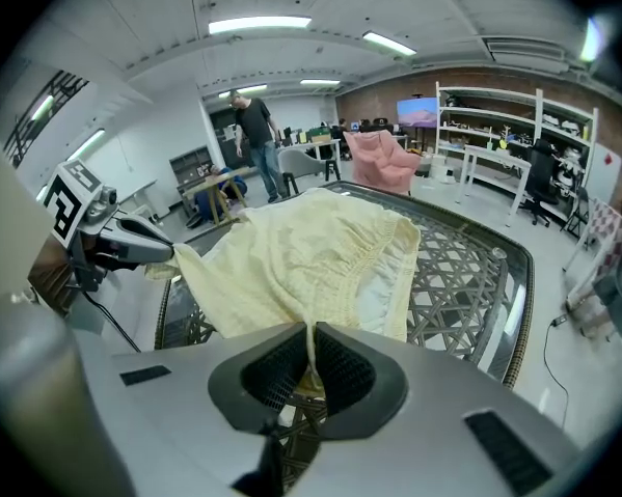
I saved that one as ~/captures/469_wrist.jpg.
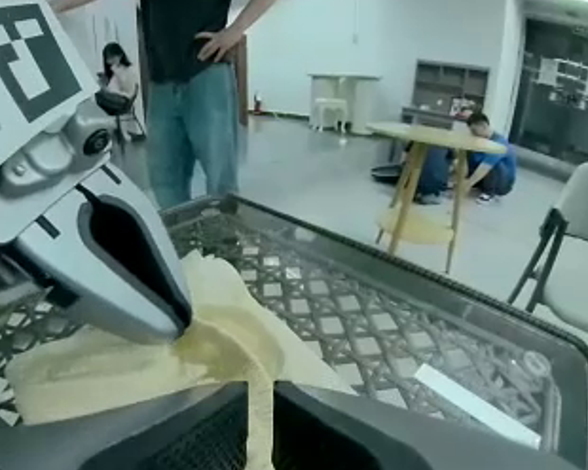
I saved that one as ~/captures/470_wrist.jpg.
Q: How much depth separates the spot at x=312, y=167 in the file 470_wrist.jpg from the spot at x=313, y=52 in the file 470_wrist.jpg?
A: The extra depth of the spot at x=313, y=52 in the file 470_wrist.jpg over the spot at x=312, y=167 in the file 470_wrist.jpg is 3 ft.
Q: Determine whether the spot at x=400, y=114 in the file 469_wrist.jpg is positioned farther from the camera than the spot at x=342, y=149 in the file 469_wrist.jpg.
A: no
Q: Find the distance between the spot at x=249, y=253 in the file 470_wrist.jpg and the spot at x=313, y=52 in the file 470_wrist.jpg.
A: A string stretched from the spot at x=249, y=253 in the file 470_wrist.jpg to the spot at x=313, y=52 in the file 470_wrist.jpg would measure 14 ft.
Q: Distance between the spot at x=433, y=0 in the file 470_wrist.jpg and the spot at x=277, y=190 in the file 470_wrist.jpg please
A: The Euclidean distance from the spot at x=433, y=0 in the file 470_wrist.jpg to the spot at x=277, y=190 in the file 470_wrist.jpg measures 9 ft.
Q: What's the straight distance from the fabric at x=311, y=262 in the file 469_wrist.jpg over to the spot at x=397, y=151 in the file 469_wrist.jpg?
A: The Euclidean distance from the fabric at x=311, y=262 in the file 469_wrist.jpg to the spot at x=397, y=151 in the file 469_wrist.jpg measures 7 ft.
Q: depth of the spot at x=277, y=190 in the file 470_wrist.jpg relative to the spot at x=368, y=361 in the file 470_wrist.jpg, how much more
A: The spot at x=277, y=190 in the file 470_wrist.jpg sits deeper in the scene than the spot at x=368, y=361 in the file 470_wrist.jpg, by 7 ft.
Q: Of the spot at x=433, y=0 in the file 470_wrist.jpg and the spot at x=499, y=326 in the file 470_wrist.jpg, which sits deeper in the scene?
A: From the camera's viewpoint, the farther of the spot at x=433, y=0 in the file 470_wrist.jpg and the spot at x=499, y=326 in the file 470_wrist.jpg is the spot at x=433, y=0 in the file 470_wrist.jpg.
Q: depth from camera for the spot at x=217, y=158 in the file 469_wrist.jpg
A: The distance between the lens and the spot at x=217, y=158 in the file 469_wrist.jpg is 9 ft.
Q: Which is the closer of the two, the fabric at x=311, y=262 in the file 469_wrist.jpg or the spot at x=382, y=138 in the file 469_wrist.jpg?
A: For the fabric at x=311, y=262 in the file 469_wrist.jpg versus the spot at x=382, y=138 in the file 469_wrist.jpg, closer to the camera is the fabric at x=311, y=262 in the file 469_wrist.jpg.
